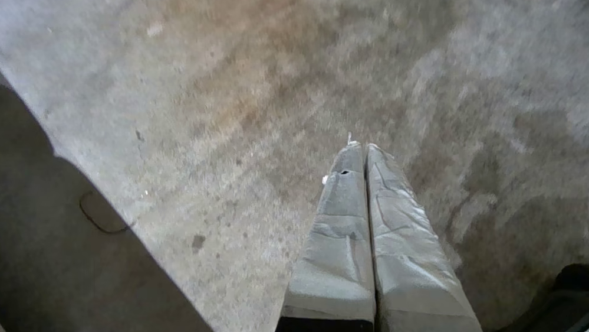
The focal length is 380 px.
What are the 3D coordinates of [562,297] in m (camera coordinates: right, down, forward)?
(0.267, 0.131, 0.353)

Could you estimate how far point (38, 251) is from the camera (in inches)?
25.20

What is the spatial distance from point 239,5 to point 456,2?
337 millimetres

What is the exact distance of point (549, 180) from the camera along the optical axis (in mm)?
538

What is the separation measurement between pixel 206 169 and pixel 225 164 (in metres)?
0.032

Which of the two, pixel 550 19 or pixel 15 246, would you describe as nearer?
pixel 550 19

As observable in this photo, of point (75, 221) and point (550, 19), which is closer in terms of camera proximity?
point (550, 19)

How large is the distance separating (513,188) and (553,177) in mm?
62

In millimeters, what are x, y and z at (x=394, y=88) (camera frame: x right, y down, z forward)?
(154, -118, 576)

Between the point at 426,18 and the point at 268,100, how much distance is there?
0.274m

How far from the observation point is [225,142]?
1.991 feet

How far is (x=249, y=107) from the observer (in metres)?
0.605

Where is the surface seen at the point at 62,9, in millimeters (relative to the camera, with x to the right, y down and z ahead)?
(-375, -254, 657)

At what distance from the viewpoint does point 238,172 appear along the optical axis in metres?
0.601

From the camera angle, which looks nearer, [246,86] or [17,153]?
[246,86]

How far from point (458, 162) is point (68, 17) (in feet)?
2.176

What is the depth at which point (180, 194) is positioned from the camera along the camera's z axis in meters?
0.613

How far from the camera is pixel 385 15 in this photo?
1.915ft

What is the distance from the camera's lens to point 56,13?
65.9 cm

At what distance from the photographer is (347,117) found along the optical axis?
1.913ft

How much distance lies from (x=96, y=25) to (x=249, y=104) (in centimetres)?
28.4
